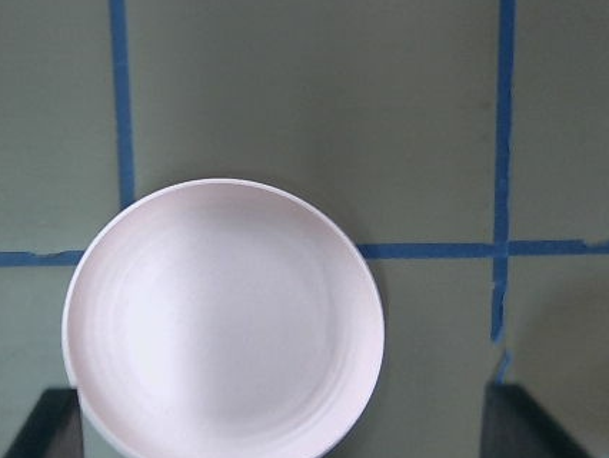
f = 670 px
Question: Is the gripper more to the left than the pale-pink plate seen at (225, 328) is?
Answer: no

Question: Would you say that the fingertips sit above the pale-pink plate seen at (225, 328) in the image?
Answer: no

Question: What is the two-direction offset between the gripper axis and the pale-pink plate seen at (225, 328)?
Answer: left 0.022 m, then down 0.072 m

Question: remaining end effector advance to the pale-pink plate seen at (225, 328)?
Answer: 0.266 m

